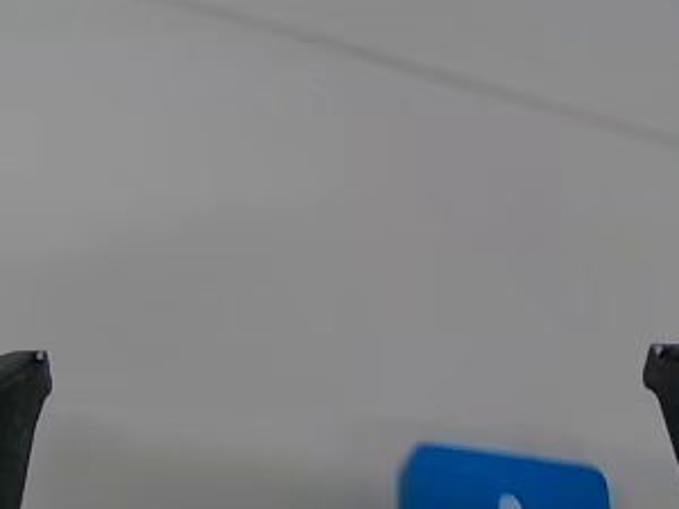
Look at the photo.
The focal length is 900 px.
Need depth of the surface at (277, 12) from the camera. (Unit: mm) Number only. 200
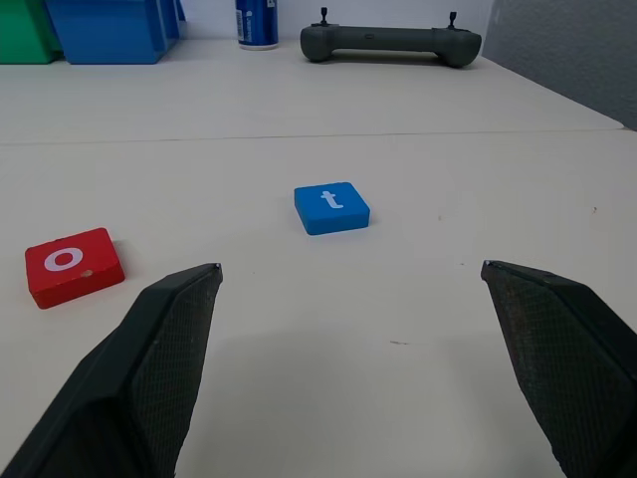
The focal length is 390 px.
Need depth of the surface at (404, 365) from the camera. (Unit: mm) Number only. 132
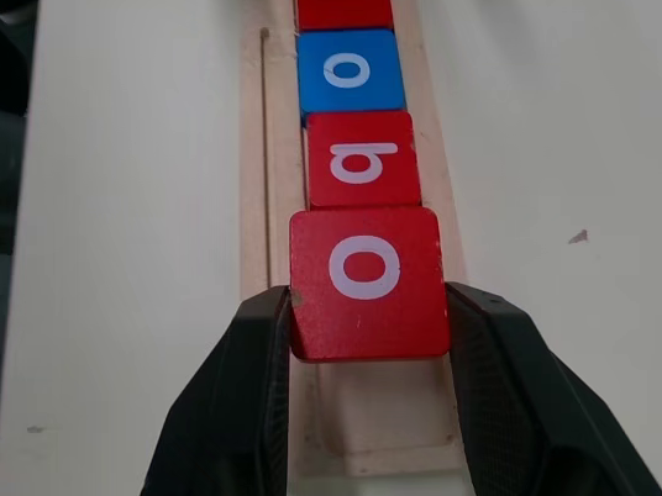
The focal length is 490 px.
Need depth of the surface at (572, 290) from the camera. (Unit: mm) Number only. 129
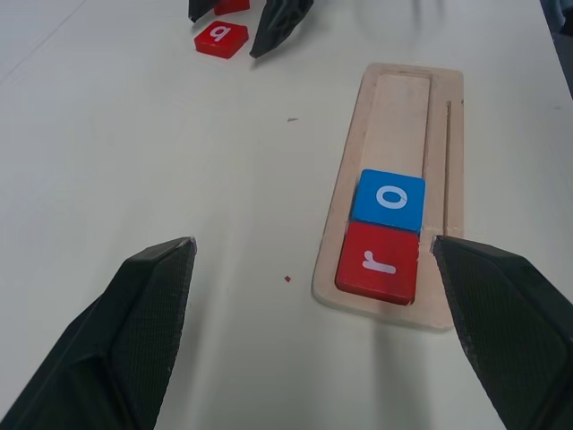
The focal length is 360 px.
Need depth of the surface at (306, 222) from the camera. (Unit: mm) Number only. 161
